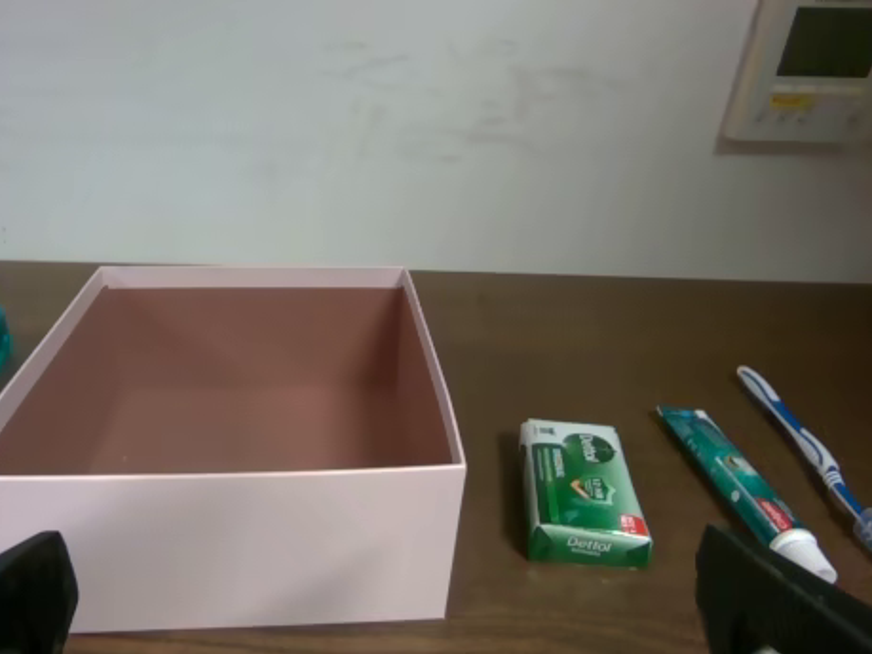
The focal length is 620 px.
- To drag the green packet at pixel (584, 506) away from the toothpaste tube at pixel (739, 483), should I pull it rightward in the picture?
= no
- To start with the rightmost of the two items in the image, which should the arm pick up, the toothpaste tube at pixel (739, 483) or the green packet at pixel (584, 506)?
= the toothpaste tube
